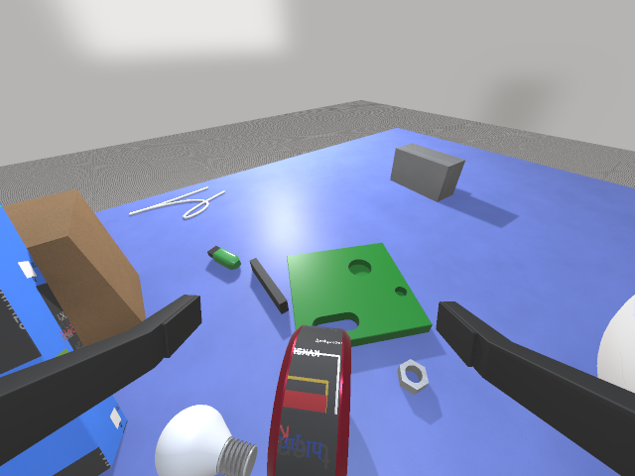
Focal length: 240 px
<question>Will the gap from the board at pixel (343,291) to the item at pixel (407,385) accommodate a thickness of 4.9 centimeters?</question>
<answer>no</answer>
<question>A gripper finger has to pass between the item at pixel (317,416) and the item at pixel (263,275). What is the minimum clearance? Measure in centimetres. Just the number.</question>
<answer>5.6</answer>
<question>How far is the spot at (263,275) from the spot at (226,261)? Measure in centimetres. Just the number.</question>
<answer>5.4</answer>
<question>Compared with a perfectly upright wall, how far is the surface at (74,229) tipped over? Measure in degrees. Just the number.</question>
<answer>1</answer>
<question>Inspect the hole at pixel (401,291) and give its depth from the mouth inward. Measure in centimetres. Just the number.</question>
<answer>0.8</answer>
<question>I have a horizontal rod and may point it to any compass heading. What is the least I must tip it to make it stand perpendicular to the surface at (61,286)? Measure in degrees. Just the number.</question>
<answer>0</answer>
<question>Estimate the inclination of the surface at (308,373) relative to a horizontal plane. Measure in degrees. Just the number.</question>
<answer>1</answer>
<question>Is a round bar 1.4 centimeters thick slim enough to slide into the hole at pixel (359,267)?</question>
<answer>yes</answer>
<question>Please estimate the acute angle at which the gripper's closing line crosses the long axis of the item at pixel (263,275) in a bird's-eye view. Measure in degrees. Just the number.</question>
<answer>54</answer>
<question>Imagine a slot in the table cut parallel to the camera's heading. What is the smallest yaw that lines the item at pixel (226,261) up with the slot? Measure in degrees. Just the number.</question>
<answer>57</answer>
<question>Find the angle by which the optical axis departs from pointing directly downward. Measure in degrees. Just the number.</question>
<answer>51</answer>
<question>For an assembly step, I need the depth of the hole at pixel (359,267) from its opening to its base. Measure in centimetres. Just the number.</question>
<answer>0.9</answer>
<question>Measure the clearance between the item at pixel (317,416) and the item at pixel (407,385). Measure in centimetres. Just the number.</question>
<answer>4.2</answer>
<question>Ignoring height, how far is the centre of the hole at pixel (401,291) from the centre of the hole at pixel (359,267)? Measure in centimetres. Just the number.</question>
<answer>5.0</answer>
